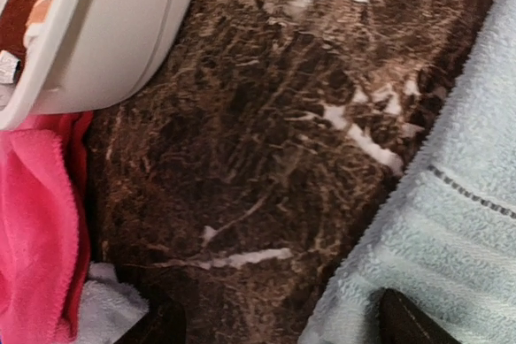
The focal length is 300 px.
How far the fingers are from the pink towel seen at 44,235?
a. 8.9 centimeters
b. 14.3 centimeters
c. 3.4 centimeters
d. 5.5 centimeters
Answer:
b. 14.3 centimeters
